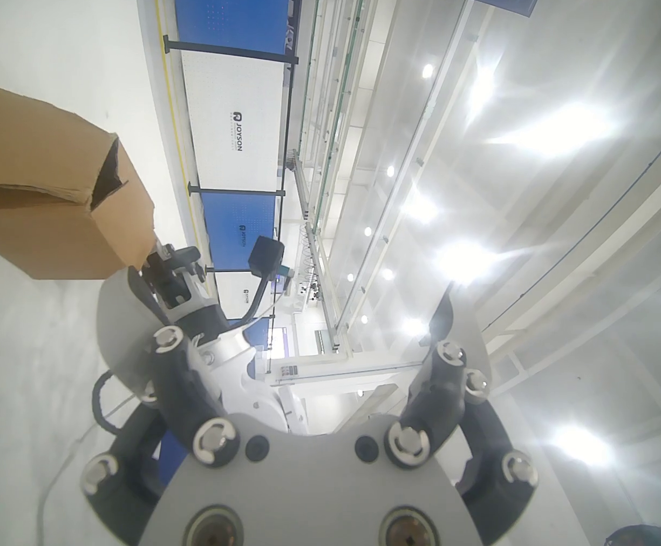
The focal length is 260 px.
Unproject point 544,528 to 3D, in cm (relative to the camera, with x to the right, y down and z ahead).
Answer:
(381.2, 453.9, 423.0)

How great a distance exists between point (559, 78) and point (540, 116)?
18.85 inches

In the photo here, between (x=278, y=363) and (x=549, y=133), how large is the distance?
22.819 feet

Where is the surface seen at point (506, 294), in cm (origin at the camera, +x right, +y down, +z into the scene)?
(357.2, 43.9, 533.4)

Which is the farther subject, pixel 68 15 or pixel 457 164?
pixel 457 164

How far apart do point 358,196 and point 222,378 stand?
703.7cm

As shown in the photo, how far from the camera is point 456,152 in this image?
451.1 centimetres

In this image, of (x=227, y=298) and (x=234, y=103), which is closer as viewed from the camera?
(x=234, y=103)

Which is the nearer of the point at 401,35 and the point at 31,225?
the point at 31,225

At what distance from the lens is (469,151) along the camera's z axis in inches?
171.22

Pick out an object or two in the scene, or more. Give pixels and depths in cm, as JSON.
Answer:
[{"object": "carton", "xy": [61, 201], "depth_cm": 13.4}]

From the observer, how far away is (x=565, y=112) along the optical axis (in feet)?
10.325

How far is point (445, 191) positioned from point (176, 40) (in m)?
4.590

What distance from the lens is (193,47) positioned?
2.117m

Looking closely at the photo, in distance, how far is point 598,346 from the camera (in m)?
3.972

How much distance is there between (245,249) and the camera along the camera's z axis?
385.8 cm

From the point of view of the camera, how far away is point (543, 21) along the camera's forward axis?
2.944 m

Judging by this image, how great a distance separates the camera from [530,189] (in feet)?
12.859
